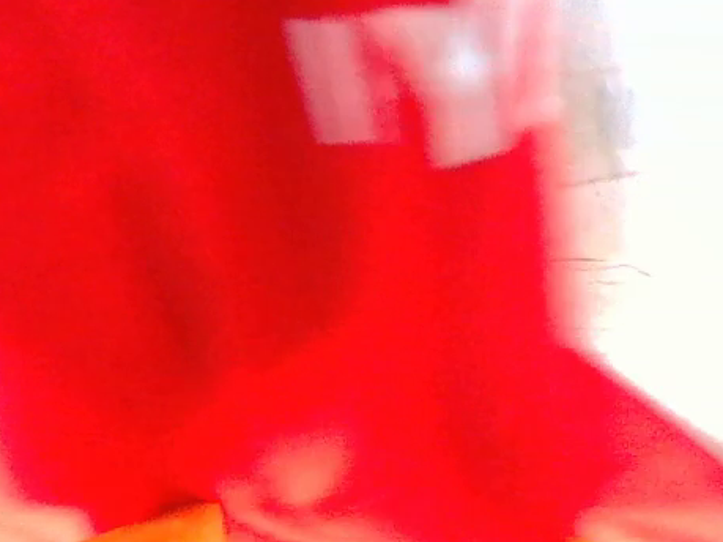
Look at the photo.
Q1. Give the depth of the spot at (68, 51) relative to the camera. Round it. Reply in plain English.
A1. In camera coordinates, the spot at (68, 51) has a depth of 6 cm.

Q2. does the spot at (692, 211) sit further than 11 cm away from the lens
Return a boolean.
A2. false

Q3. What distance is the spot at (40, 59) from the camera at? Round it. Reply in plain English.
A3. The spot at (40, 59) is at a depth of 6 cm.

